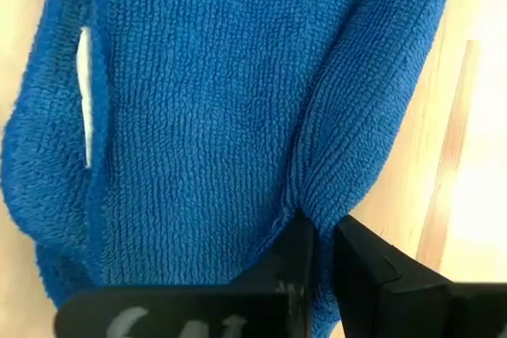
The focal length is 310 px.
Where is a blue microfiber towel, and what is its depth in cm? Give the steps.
Location: (201, 137)
Edge pixels: (9, 120), (380, 166)
Size in the image = sqrt((380 - 9)^2 + (166 - 120)^2) = 374 px
Actual size: about 10.5 cm
Distance from the camera = focal length * actual size / size in the image = 310 * 10.5 / 374 = 8.7 cm
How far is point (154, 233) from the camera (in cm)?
9.4
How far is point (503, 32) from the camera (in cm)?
12.3
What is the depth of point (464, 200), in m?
0.128
